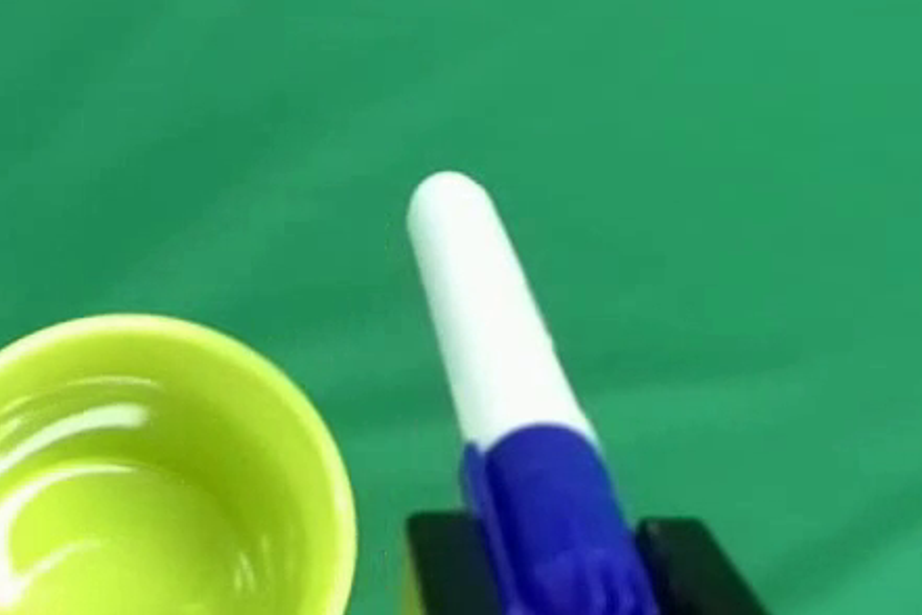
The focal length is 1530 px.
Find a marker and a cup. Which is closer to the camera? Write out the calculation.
Marker: pixel (540, 494), depth ~ 17.1 cm
Cup: pixel (122, 500), depth ~ 36.4 cm
Compare the depths: 17.1 < 36.4
Closer to the camera: marker
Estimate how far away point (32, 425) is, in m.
0.319
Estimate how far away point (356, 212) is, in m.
0.418
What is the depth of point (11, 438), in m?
0.315
